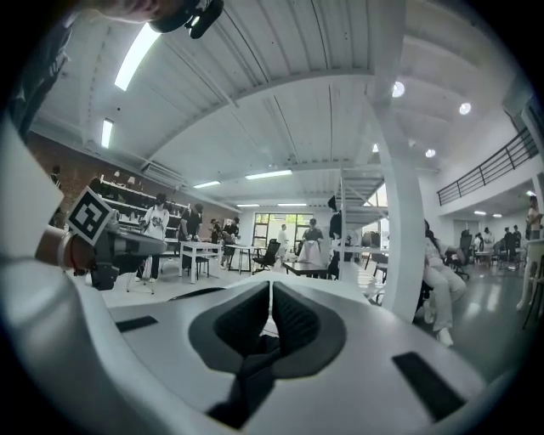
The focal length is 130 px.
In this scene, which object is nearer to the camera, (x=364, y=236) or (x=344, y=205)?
(x=344, y=205)

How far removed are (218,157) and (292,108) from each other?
7.061ft

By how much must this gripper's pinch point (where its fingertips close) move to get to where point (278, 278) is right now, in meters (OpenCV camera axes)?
(0.039, 0.448, 0.904)

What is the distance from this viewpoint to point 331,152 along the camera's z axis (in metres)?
2.386

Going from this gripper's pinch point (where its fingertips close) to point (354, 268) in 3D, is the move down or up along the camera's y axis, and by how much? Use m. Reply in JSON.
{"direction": "down", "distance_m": 0.935}

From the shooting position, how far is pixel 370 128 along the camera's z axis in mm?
1320

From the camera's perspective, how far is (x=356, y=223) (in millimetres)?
1961

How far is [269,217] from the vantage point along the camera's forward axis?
5115mm

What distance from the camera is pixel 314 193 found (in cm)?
449.6

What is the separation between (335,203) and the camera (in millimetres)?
1867

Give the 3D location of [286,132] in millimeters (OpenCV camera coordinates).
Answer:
(206, -1534, 2042)

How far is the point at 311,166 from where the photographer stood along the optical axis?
2831 millimetres

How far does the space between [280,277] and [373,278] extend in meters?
1.555

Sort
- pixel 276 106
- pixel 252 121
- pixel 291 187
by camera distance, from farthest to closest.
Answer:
1. pixel 291 187
2. pixel 252 121
3. pixel 276 106

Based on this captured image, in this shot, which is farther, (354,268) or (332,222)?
(354,268)

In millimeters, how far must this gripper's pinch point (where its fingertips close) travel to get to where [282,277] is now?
1054

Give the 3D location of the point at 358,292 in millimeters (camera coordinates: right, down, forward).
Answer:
(573, 510, 711)

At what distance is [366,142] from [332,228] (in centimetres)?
161.7

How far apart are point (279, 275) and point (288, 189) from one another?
3.867 m

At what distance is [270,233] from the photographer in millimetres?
5013

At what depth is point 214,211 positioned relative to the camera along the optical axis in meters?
4.726

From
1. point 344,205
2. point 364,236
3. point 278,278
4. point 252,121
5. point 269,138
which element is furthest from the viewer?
point 364,236

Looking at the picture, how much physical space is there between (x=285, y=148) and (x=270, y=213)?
9.835 ft

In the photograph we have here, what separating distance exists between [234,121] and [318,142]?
62.10 inches

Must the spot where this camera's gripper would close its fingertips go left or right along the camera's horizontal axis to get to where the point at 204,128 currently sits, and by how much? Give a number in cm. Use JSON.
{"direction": "left", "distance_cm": 131.0}

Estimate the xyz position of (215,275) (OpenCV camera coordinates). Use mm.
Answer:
(-1519, 1478, 2962)

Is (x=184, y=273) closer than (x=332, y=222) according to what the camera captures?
No
